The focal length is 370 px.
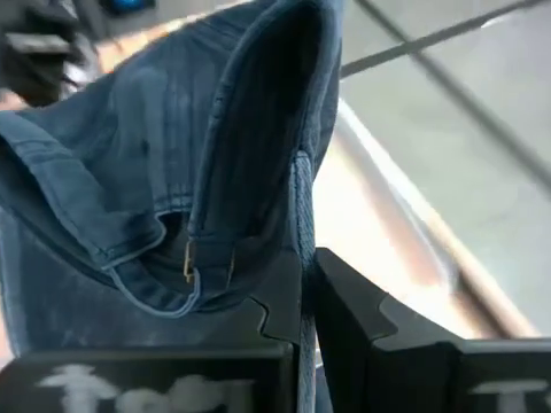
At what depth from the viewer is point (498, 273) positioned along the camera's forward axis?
1353mm

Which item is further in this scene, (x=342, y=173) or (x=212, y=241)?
(x=342, y=173)

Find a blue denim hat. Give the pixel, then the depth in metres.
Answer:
[142, 172], 0.164 metres

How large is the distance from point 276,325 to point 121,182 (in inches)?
5.09

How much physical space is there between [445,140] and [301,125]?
5.698ft

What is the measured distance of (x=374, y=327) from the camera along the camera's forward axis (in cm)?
6.3

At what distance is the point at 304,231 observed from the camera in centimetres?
9.8

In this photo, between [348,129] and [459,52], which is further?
[459,52]

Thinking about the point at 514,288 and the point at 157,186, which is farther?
the point at 514,288

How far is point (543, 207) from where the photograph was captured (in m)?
1.50

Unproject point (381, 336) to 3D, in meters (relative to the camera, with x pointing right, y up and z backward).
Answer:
(0.017, -0.021, -0.060)

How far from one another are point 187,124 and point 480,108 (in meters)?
1.93

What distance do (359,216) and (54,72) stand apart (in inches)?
15.57

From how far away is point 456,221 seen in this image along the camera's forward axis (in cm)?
145.4

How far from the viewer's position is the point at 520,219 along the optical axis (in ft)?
4.80

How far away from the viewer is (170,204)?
15.8cm

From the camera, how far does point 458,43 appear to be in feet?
6.41

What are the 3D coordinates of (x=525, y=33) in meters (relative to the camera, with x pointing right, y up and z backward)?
(1.355, 0.937, -1.994)
